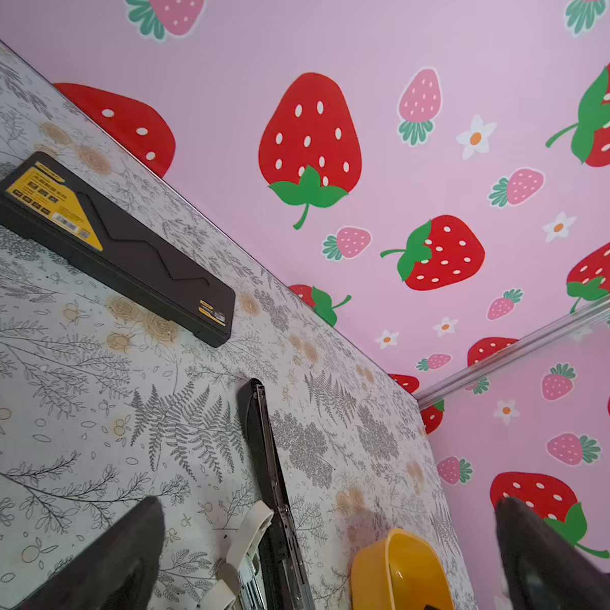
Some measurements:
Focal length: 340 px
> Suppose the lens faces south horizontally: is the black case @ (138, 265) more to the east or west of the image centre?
east
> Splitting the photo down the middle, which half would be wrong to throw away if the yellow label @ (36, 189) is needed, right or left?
left
